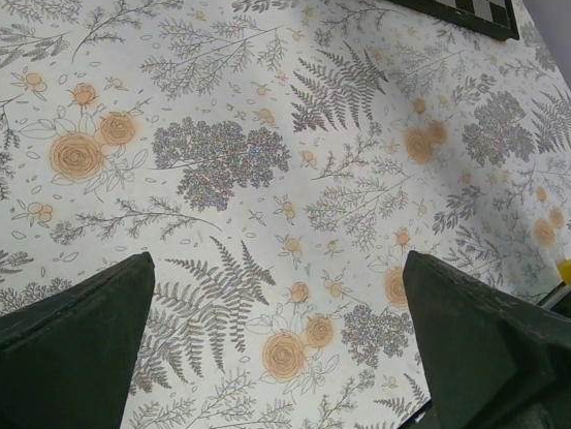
- If I'm looking through this camera, how far away is point <131, 183>?
A) 30 inches B) 3 inches C) 7 inches D) 14 inches
- D)
- Camera distance of point <238, 418>?
A) 23 inches B) 14 inches
- B)
- the camera and point <123, 349> less than 3 inches apart?
A) No B) Yes
- A)
- Looking at this photo, what's the depth of point <551, 386>?
A) 3 inches B) 2 inches
- A)
- Looking at this photo, what's the depth of point <551, 158>?
A) 25 inches B) 7 inches C) 46 inches D) 13 inches
- A)
- depth of point <181, 182>
A) 15 inches B) 8 inches C) 4 inches D) 28 inches
- A)
- Estimate the real-world distance between point <551, 158> and point <131, 183>.
A) 45 inches B) 23 inches
- B)
- How far is point <551, 386> away from point <30, 109>?
A) 15 inches B) 8 inches
- A)
